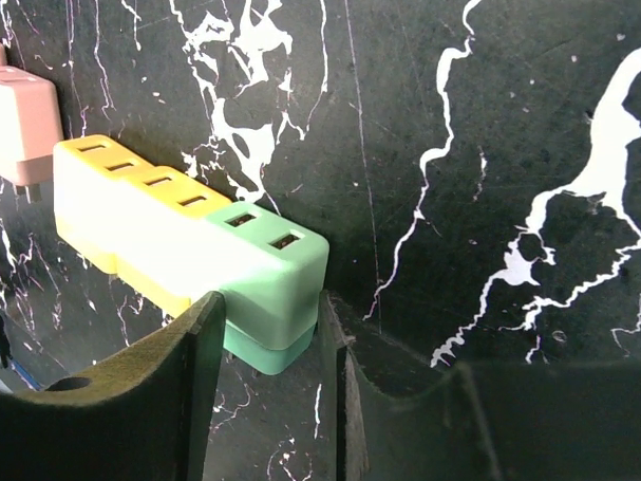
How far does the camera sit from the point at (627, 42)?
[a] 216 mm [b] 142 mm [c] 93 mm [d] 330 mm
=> c
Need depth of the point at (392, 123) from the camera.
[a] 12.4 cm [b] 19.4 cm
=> a
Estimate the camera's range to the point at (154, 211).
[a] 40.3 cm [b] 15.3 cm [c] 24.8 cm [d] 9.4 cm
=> b
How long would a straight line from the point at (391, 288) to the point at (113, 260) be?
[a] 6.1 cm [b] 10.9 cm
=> b
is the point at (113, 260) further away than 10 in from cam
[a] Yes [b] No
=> b
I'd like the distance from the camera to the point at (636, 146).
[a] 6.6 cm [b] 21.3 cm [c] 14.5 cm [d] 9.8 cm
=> d
